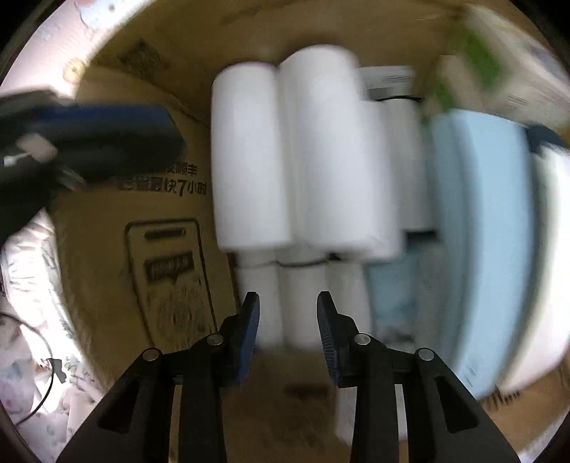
Input: I'd like the distance from the camera to the surface at (206,390). (in cm) A rough figure will do.
Output: About 5 centimeters.
Input: Measure how far the surface at (404,358) and the surface at (211,365) are from each other. (in cm) A rough figure will do.
Output: About 7 centimeters.
Input: Please tell me the depth of the surface at (219,368) as seen from the camera. (in cm) A rough figure will do.
Output: About 7 centimeters.
Input: How far is the surface at (211,365) from where the picture was taken, in cm? A rough figure will do.
Output: About 7 centimeters.
Input: What's the distance from my viewpoint to the surface at (162,399), in cm? A rough figure will do.
Output: About 5 centimeters.
Input: How far back from the lens is the surface at (404,358), in cm? A rough figure will do.
Output: About 7 centimeters.
